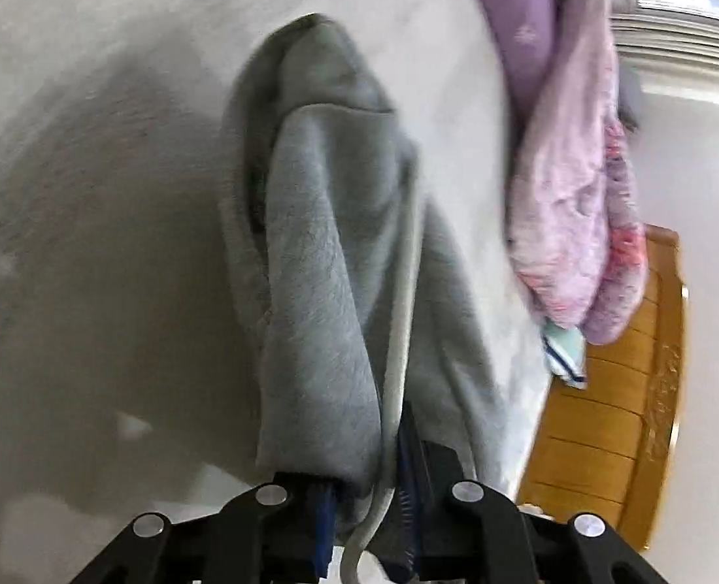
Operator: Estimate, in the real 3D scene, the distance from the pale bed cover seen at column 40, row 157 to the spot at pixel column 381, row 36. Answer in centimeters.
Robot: around 26.5 centimeters
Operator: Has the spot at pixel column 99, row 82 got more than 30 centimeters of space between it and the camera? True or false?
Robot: false
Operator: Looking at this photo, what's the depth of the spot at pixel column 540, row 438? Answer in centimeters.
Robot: around 128.7 centimeters
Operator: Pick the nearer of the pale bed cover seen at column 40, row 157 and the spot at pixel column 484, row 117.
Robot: the pale bed cover seen at column 40, row 157
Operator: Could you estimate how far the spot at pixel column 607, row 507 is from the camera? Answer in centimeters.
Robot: around 107.0 centimeters
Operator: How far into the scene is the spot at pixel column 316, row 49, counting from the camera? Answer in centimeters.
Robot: around 11.2 centimeters
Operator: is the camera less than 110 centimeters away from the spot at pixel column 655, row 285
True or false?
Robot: false
